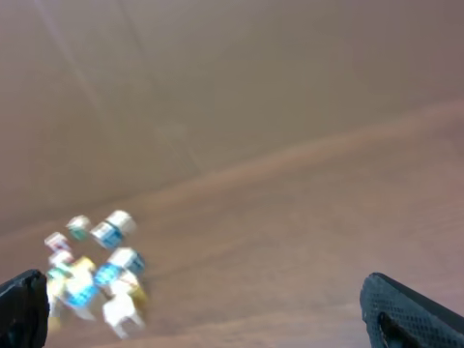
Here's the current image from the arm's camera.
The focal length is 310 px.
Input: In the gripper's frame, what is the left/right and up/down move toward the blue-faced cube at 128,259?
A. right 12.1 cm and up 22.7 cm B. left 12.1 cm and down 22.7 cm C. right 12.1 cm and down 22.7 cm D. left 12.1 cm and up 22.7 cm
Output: B
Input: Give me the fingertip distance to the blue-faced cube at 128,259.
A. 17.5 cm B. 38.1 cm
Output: B
